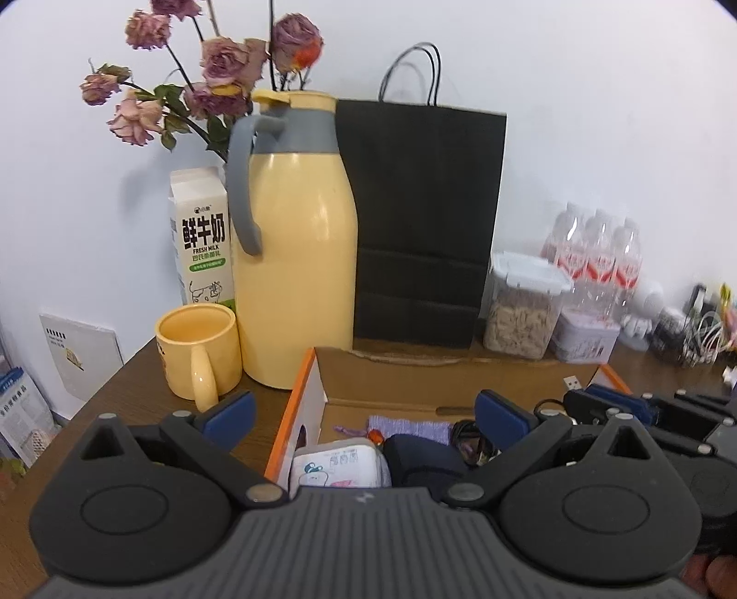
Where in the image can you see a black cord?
[465, 438]

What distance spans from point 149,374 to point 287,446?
0.871 ft

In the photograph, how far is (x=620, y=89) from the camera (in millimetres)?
385

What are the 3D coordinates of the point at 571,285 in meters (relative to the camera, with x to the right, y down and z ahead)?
(0.281, -0.030, 0.411)

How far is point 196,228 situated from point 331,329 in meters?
0.22

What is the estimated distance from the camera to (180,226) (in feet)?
1.26

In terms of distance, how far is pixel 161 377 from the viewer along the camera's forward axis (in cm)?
37.0

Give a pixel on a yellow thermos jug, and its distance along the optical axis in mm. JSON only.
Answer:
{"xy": [300, 257], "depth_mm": 323}

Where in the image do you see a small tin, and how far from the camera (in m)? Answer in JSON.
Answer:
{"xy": [584, 336], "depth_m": 0.443}

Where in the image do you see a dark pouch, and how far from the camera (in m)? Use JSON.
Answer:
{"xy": [423, 456], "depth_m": 0.240}

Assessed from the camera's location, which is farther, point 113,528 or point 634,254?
point 634,254

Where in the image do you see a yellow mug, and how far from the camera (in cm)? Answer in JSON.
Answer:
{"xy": [198, 349], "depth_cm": 30.7}

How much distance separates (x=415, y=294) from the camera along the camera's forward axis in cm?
47.3

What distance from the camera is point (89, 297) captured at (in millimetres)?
692

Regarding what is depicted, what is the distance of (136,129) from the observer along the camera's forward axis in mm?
298

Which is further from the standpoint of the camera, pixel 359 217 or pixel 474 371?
pixel 359 217

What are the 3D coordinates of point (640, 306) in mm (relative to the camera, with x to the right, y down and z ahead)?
(509, -3, 489)

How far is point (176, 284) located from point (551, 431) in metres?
0.72

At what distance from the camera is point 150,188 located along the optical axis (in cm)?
56.1

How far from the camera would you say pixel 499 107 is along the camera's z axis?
0.45 m

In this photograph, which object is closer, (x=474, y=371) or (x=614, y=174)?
(x=474, y=371)

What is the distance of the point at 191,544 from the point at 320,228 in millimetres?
305

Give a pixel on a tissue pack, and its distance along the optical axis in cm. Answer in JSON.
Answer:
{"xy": [338, 465], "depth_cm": 21.6}
